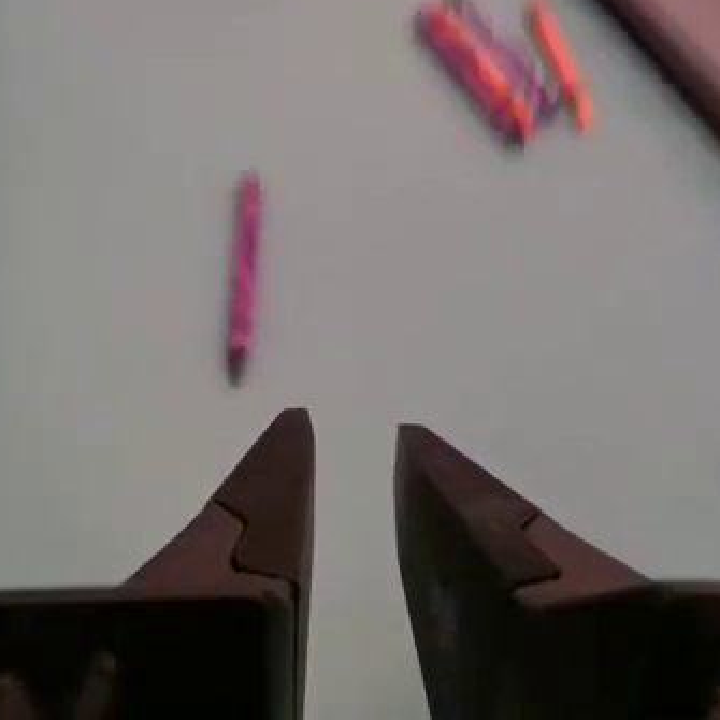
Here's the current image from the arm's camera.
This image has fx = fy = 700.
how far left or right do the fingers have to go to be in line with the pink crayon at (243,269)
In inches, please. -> Left 1.1 inches.
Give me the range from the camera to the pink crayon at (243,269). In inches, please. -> 10.1 inches.
